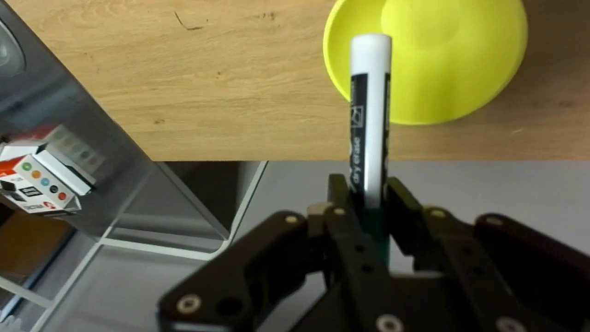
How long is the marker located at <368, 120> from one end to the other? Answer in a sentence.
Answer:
It's 8.4 centimeters long.
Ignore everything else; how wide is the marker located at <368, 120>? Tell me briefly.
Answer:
roughly 1.6 centimeters
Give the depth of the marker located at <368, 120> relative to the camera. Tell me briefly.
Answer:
About 14.5 centimeters.
